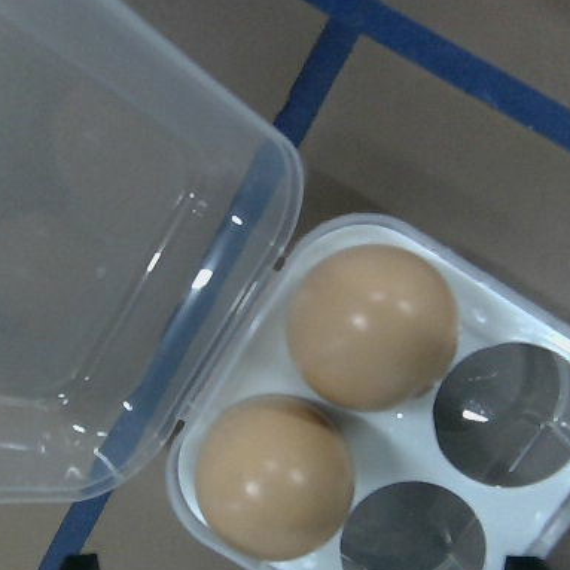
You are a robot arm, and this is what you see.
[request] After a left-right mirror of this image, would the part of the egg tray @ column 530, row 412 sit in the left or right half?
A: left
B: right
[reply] A
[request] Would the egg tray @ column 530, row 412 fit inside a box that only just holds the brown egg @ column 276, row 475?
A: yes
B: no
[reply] B
